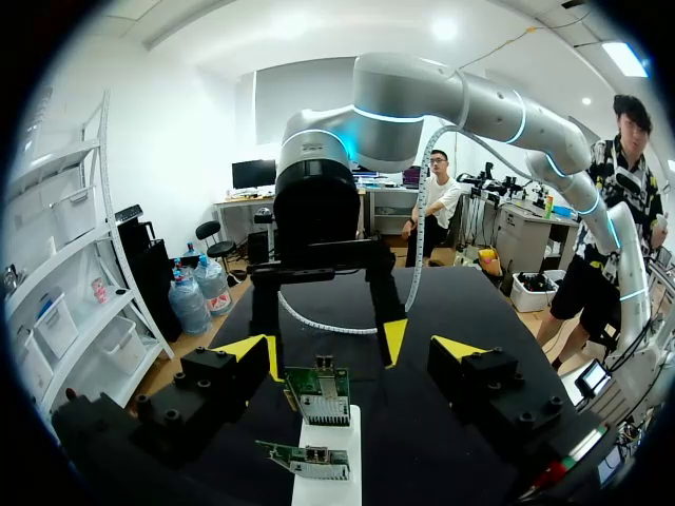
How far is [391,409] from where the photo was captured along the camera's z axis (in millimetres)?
262

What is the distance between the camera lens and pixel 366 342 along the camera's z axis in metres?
0.392

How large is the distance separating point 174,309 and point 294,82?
2883 mm

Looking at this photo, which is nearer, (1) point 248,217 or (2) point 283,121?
(2) point 283,121

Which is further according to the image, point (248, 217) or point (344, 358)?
point (248, 217)

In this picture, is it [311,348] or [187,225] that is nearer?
[311,348]

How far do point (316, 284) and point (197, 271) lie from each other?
53.47 inches

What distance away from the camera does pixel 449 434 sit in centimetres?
20.7

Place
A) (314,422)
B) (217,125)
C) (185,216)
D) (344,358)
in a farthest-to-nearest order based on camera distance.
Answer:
(217,125) > (185,216) > (344,358) > (314,422)

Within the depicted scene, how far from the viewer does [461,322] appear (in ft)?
1.367

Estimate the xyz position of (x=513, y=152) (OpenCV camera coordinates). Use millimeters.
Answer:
(2234, -1428, 2126)

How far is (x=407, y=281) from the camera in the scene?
1.880 feet

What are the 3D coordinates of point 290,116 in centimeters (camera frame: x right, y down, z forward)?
(-74.4, -183.9, 239.5)

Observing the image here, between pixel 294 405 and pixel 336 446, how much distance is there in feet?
0.298

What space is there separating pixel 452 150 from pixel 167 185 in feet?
10.940

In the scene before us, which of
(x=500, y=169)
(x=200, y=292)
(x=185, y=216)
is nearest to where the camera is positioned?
(x=200, y=292)

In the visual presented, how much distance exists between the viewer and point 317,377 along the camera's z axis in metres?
0.177

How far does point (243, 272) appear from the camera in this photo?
7.315ft

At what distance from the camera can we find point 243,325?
1.416 ft

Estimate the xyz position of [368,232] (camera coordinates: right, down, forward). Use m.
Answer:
(0.228, -0.279, 2.426)

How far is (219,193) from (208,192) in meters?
0.246

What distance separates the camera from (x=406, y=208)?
2.684 meters

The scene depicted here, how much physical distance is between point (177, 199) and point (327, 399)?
2316 mm
